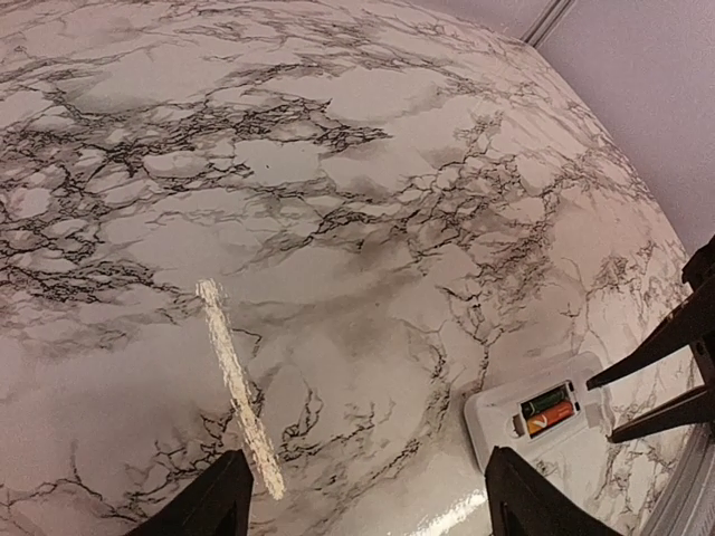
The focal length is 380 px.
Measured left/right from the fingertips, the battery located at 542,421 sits 10.1 centimetres to the right.
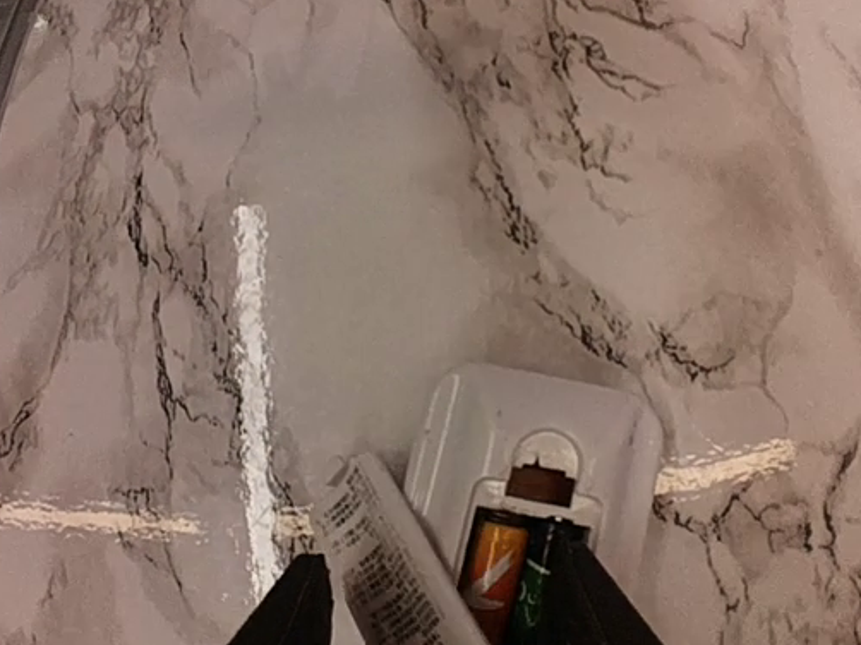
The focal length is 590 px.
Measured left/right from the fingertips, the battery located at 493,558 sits 0.9 centimetres to the right.
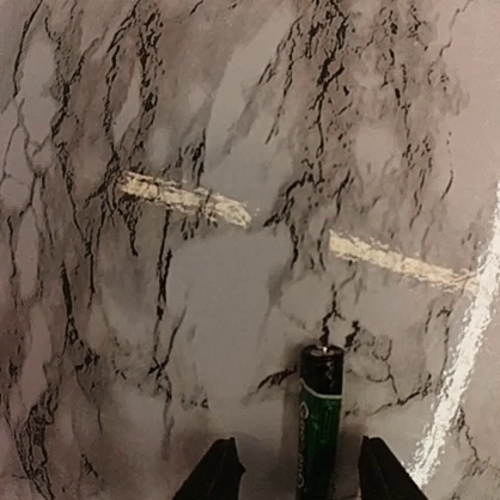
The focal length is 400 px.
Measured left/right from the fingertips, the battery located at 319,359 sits 0.5 centimetres to the right.
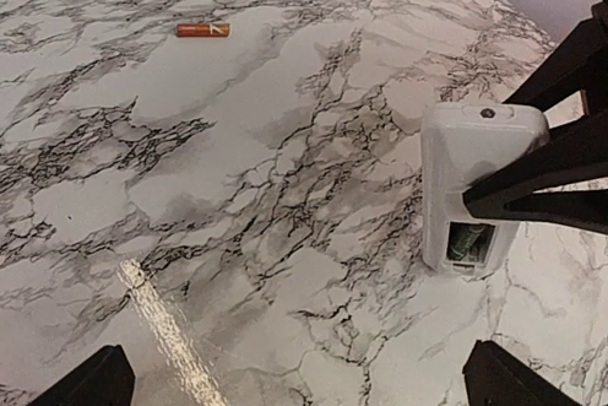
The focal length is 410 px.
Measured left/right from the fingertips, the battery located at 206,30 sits 7.4 centimetres to the left.
